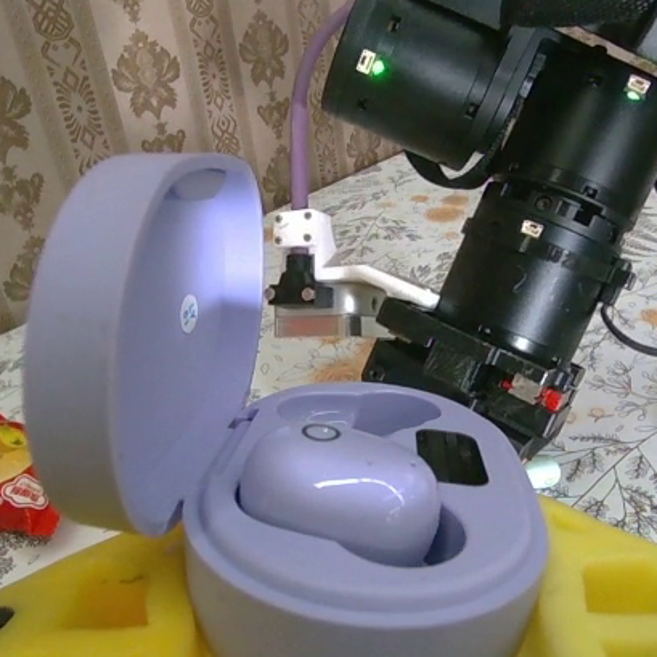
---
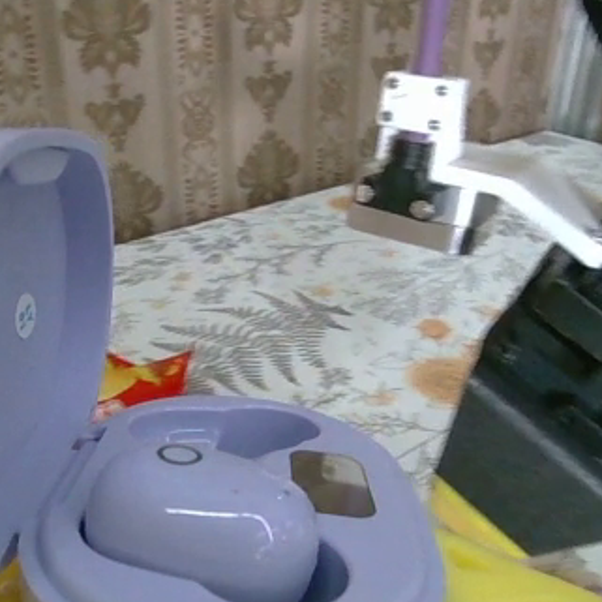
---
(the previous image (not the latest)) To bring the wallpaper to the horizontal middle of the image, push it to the right.
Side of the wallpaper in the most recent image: left.
